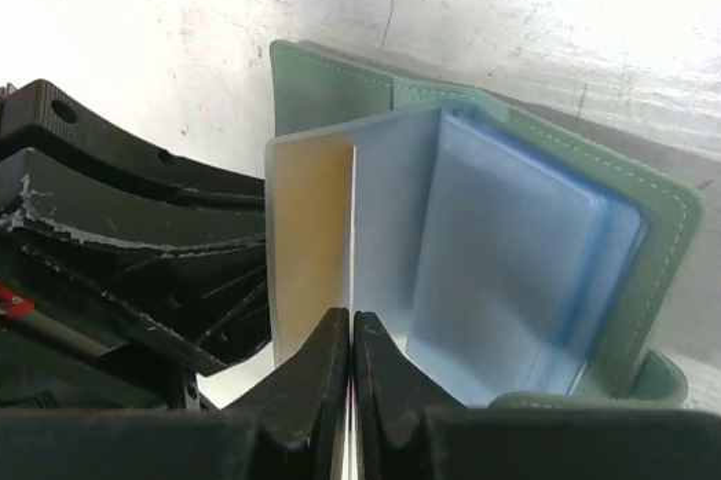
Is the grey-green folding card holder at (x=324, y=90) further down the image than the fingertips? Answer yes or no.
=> No
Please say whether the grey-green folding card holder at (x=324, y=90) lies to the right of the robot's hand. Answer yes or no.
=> No
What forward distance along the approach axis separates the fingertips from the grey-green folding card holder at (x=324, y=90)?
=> 92 millimetres
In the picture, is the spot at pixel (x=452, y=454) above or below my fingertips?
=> Below
